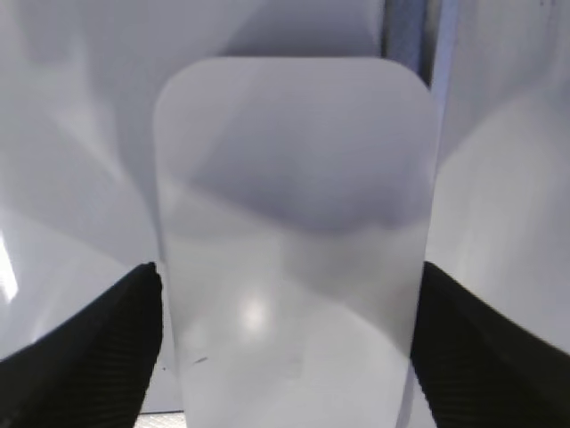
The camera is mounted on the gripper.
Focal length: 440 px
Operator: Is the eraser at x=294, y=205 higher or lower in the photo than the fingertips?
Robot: The eraser at x=294, y=205 is higher in the photo.
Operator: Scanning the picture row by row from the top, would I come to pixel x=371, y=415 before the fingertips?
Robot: No.
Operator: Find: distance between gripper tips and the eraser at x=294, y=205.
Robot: 3.3 centimeters from the fingertips.
